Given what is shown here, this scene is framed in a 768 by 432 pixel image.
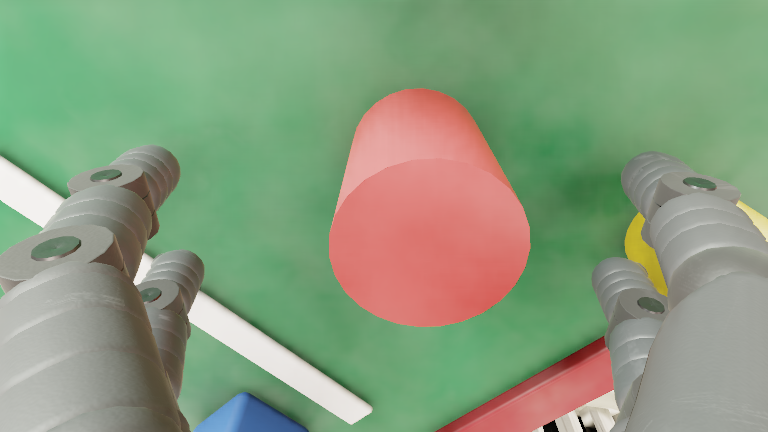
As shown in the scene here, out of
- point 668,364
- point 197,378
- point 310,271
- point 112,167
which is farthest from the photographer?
point 197,378

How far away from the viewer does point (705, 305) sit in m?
0.063

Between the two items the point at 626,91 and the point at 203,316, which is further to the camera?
the point at 203,316

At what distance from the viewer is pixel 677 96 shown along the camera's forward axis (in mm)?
135

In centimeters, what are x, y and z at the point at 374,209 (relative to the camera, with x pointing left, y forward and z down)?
(0.2, 8.9, -0.1)

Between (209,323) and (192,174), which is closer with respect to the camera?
(192,174)

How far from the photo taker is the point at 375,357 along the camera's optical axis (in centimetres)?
19.5

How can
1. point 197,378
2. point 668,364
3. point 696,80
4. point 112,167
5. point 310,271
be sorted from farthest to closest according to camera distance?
point 197,378 > point 310,271 > point 696,80 > point 112,167 > point 668,364

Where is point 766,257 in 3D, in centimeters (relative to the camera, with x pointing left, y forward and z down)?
(-6.5, 7.3, 0.7)

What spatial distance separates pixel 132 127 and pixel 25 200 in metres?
0.050

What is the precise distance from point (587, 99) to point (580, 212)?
0.042 meters

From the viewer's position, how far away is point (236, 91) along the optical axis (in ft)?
0.451

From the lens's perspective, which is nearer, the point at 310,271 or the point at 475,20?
the point at 475,20

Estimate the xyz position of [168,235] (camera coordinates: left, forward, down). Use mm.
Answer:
(83, 165, 8)

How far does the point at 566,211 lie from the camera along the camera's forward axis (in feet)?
0.512

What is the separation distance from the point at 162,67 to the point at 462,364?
0.549ft

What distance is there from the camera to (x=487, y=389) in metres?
0.204

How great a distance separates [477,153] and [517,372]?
14.1cm

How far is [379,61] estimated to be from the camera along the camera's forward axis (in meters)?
0.132

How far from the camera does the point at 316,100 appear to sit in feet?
0.454

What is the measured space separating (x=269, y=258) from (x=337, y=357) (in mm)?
59

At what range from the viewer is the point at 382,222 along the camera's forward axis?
3.57 inches

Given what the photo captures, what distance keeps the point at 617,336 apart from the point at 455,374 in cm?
9.9
